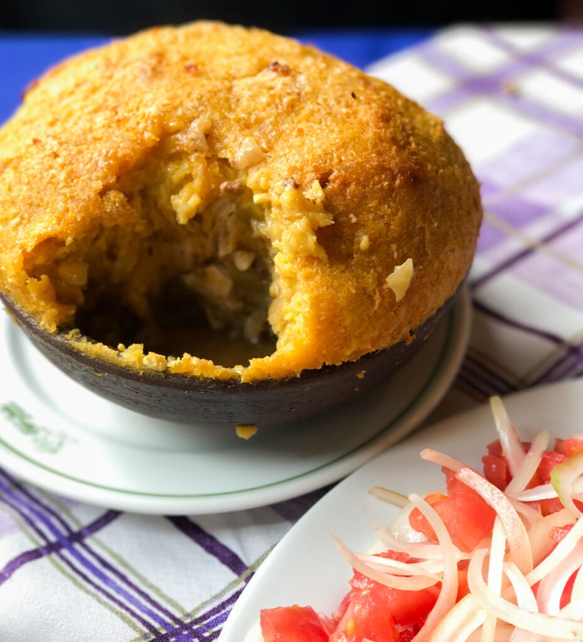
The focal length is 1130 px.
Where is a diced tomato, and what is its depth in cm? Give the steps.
Position in the image: (457, 515)
Edges: (413, 509), (493, 526)
Size in pixels = √((493 − 413)² + (526 − 509)²) = 82 px
True size ≈ 2.7 cm
Depth = focal length × true size / size in pixels = 1130 × 2.7 / 82 = 37.2 cm
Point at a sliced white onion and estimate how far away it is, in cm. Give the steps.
Position in the image: (504, 515)
Edges: (467, 468), (531, 568)
Size in pixels = √((531 − 467)² + (568 − 468)²) = 119 px
True size ≈ 3.8 cm
Depth = focal length × true size / size in pixels = 1130 × 3.8 / 119 = 36.1 cm
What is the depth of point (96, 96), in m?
0.409
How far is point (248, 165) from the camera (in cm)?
38.6
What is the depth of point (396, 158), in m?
0.387
